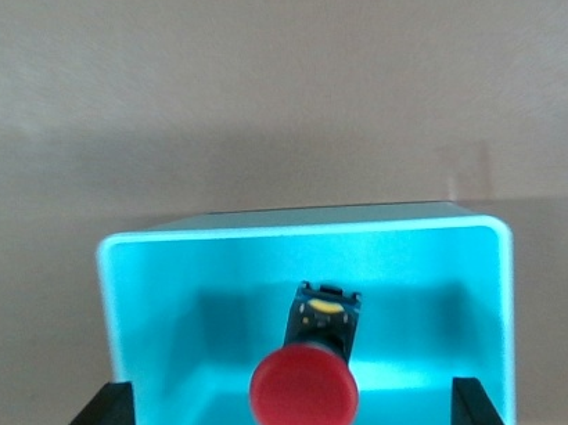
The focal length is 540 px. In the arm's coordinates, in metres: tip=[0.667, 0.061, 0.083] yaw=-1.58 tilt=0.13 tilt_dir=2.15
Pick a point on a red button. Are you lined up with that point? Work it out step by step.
Red button: at (302, 392)
Going straight down, the gripper lands at: (304, 367)
Offset right in the picture ≈ -0.001 m
Offset up in the picture ≈ -0.008 m
Picture right, in the arm's axes = (cos(yaw), sin(yaw)) = (cos(-1.58), sin(-1.58)) = (-0.009, -1.000)
Picture up, in the arm's axes = (-sin(yaw), cos(yaw)) = (1.000, -0.009)
Move = offset right × picture right + offset up × picture up = -0.001 × (-0.009, -1.000) + (-0.008) × (1.000, -0.009) = (-0.008, 0.001) m
Target = tip + move = (0.667, 0.061) + (-0.008, 0.001) = (0.659, 0.062) m
Distance to move = √((-0.008)² + 0.001²) = 0.008 m
Lined up (within 0.02 m)? 0.008 < 0.02, so yes
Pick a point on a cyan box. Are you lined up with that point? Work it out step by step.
Cyan box: at (201, 287)
Going straight down, the gripper lands at: (304, 367)
Offset right in the picture ≈ -0.062 m
Offset up in the picture ≈ 0.001 m
Picture right, in the arm's axes = (cos(yaw), sin(yaw)) = (cos(-1.58), sin(-1.58)) = (-0.009, -1.000)
Picture up, in the arm's axes = (-sin(yaw), cos(yaw)) = (1.000, -0.009)
Move = offset right × picture right + offset up × picture up = -0.062 × (-0.009, -1.000) + 0.001 × (1.000, -0.009) = (0.002, 0.062) m
Target = tip + move = (0.667, 0.061) + (0.002, 0.062) = (0.669, 0.123) m
Distance to move = √(0.002² + 0.062²) = 0.062 m
Lined up (within 0.02 m)? 0.062 ≥ 0.02, so no
